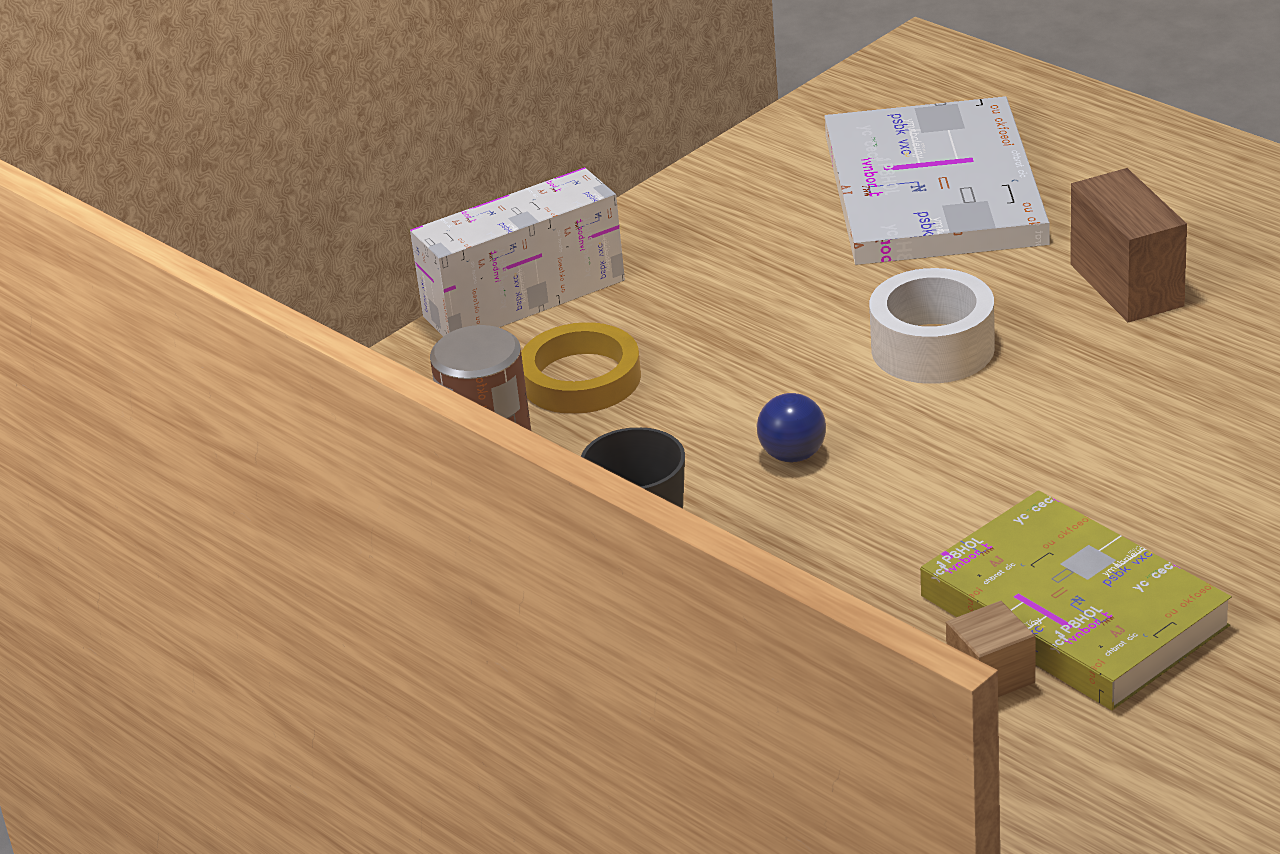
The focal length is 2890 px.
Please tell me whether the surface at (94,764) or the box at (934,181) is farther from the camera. the box at (934,181)
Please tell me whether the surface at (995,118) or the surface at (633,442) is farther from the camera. the surface at (995,118)
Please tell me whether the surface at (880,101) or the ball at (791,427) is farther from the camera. the surface at (880,101)
